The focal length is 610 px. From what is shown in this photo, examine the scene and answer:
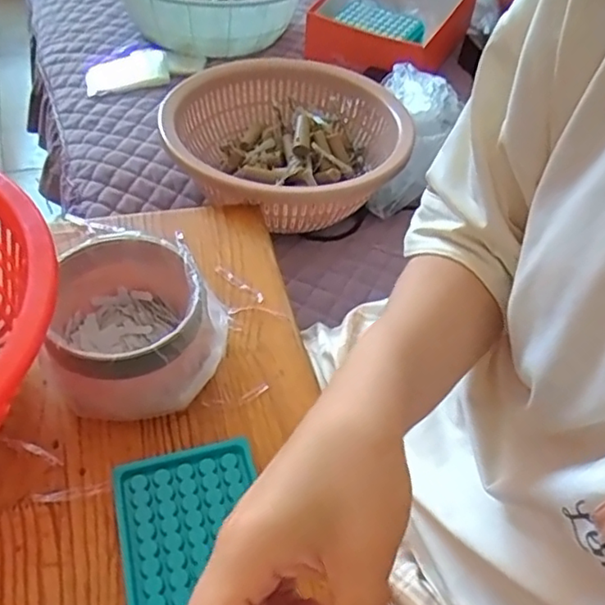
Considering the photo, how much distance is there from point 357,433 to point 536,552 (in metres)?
0.16

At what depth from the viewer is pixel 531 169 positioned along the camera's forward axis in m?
0.31

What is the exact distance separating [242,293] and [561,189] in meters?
0.32

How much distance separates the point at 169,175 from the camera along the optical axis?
2.547 ft

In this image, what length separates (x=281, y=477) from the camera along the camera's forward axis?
0.23 meters

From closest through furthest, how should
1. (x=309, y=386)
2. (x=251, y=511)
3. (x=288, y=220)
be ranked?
(x=251, y=511) → (x=309, y=386) → (x=288, y=220)

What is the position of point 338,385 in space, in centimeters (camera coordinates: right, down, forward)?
(1.6, 3.6, 26.2)

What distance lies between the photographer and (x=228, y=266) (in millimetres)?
564

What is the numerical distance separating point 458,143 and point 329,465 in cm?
21.8

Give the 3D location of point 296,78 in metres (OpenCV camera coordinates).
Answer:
(-0.008, -0.290, 0.790)

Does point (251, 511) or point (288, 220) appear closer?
point (251, 511)

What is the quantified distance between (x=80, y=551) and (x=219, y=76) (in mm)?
557

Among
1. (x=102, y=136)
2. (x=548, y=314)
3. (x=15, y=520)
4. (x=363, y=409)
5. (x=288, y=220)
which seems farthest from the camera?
(x=102, y=136)

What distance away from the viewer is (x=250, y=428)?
1.531 feet

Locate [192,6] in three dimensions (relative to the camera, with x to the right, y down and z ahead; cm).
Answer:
(-15.4, -41.3, 85.4)

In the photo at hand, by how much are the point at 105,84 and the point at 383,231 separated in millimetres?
465

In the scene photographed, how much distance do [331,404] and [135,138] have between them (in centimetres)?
66.4

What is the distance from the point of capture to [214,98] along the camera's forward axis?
0.76 m

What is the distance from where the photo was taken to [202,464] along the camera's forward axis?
1.413ft

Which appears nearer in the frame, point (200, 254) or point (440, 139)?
point (200, 254)

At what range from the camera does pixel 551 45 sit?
26.7cm

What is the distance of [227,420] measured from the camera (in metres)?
0.47

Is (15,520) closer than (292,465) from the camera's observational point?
No
